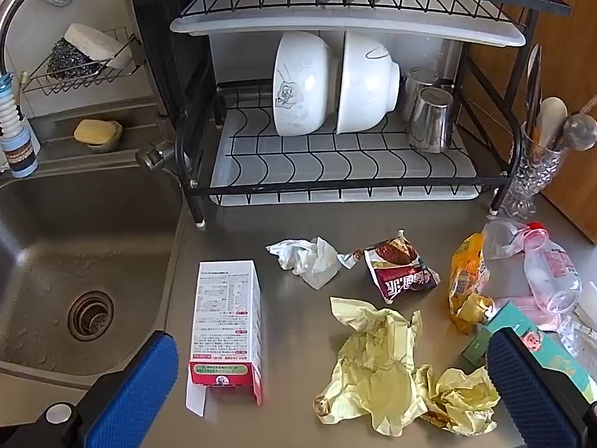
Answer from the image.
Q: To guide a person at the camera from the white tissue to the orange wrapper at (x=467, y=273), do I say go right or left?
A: right
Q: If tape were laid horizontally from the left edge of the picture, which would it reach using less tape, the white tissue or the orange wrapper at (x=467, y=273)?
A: the white tissue
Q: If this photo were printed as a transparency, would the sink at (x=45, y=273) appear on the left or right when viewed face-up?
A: left
